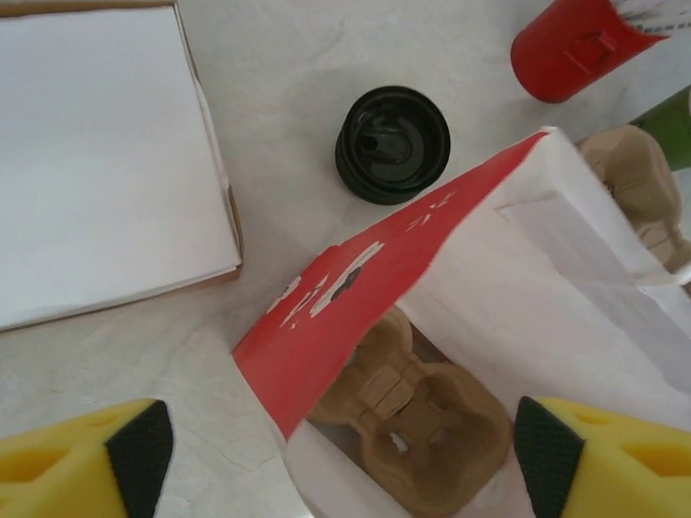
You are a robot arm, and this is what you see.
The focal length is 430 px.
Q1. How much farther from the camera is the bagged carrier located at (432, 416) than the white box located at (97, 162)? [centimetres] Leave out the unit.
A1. 7.4

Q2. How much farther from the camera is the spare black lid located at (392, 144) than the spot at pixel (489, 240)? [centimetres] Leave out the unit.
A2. 16.6

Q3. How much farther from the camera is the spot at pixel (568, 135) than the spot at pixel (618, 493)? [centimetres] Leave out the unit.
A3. 40.2

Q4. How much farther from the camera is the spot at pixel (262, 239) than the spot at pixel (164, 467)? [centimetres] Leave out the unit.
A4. 26.5

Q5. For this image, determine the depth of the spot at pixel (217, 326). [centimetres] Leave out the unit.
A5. 33.7

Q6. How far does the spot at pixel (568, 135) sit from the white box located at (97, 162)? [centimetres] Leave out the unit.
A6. 45.8

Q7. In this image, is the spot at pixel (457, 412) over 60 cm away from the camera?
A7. No.

